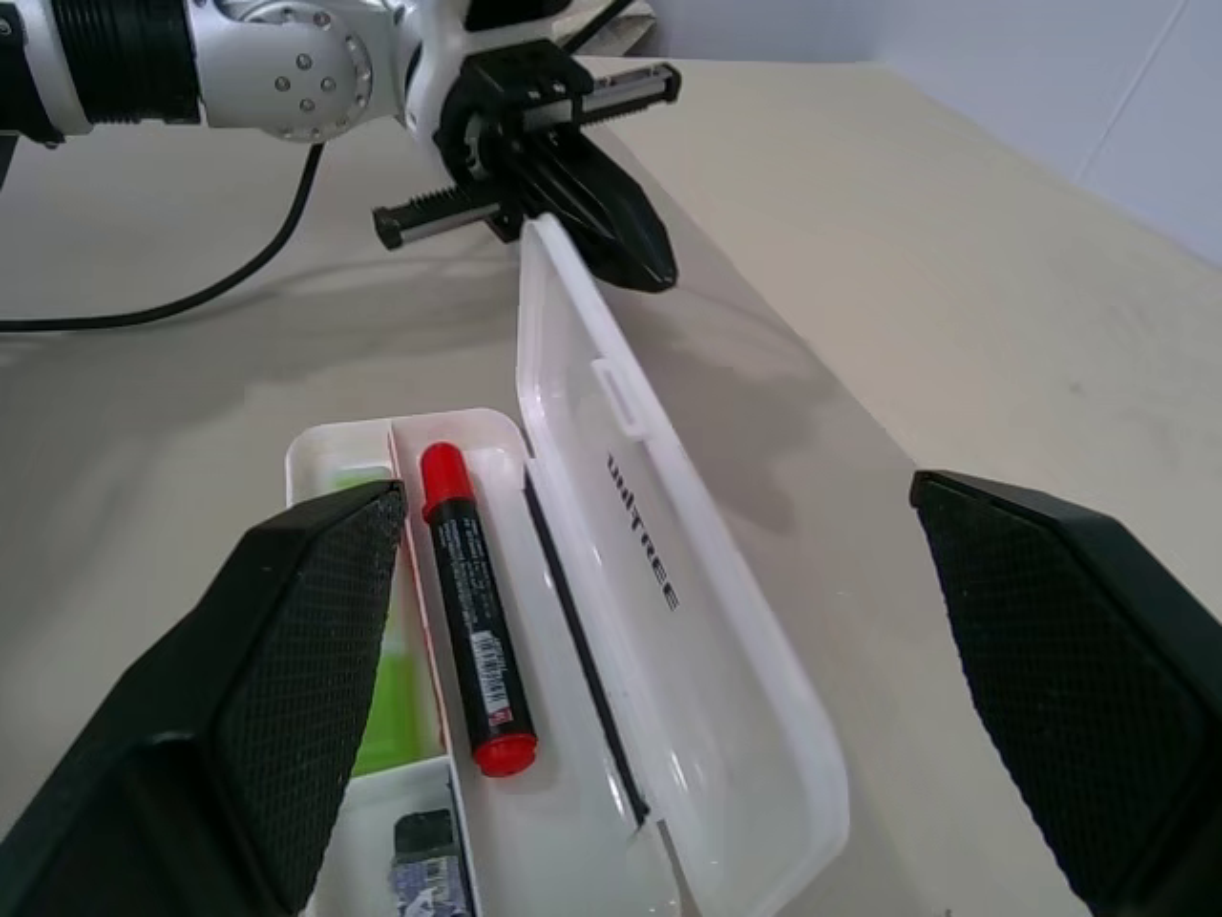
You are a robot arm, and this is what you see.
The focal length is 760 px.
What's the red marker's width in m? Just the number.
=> 0.017
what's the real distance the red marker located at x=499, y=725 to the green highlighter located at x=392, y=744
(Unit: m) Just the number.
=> 0.031
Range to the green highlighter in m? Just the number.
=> 0.215
